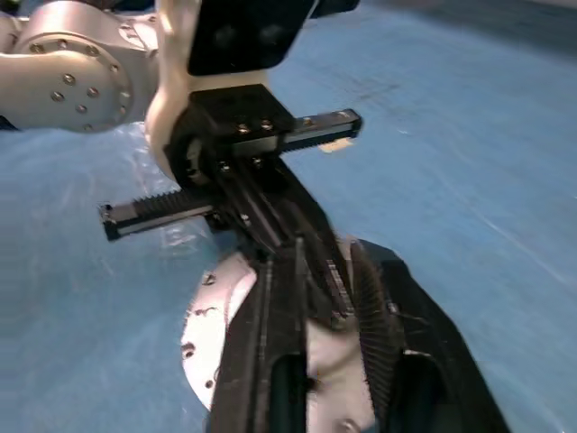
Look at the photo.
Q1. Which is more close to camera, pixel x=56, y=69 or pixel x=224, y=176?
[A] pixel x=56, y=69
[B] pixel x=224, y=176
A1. B

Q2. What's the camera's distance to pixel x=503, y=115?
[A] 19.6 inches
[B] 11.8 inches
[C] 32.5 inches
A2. B

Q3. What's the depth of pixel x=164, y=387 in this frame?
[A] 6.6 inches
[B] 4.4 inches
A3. A

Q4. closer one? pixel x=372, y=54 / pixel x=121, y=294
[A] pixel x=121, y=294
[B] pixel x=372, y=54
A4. A

